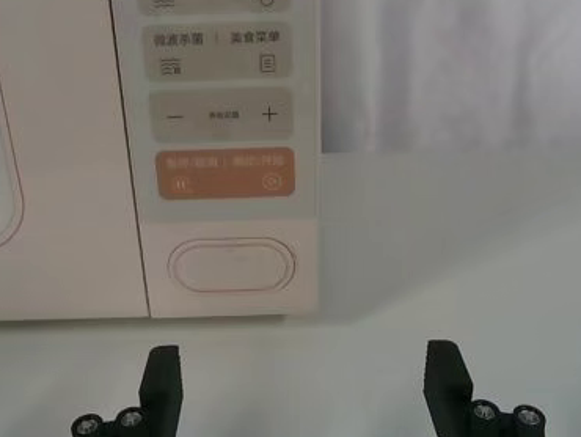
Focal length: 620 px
Prompt: how long is the button at pixel column 209, row 266
In cm, please. Format: JSON
Response: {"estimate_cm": 5.7}

